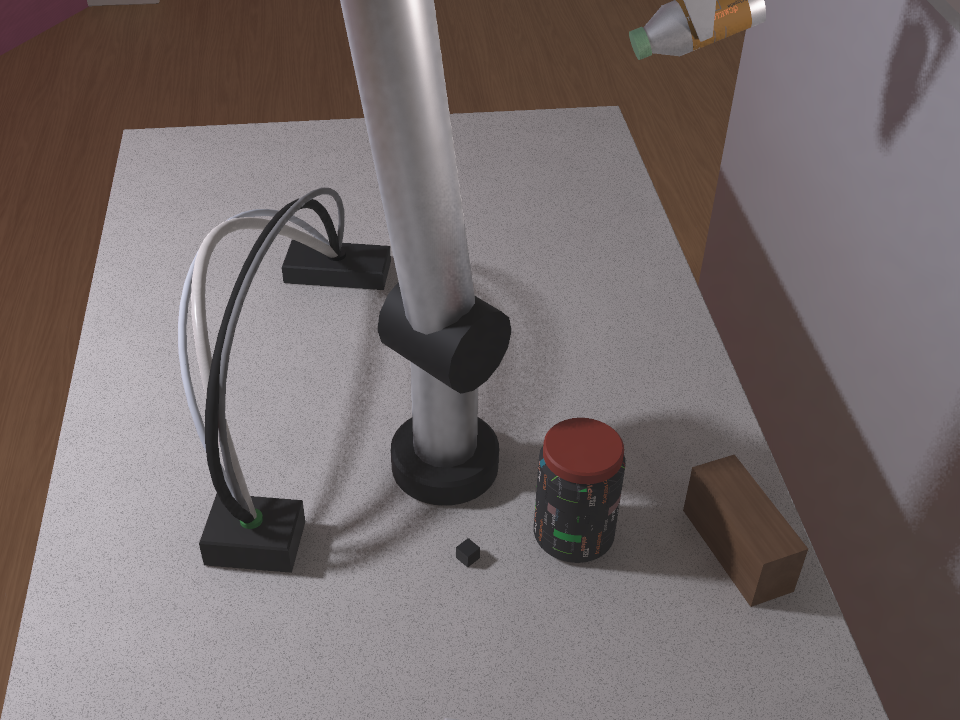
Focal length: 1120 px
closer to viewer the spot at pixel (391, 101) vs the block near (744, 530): spot at pixel (391, 101)
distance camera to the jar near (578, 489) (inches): 39.7
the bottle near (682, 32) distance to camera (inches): 43.5
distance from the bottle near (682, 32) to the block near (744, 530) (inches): 19.2
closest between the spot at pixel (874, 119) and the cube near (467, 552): cube near (467, 552)
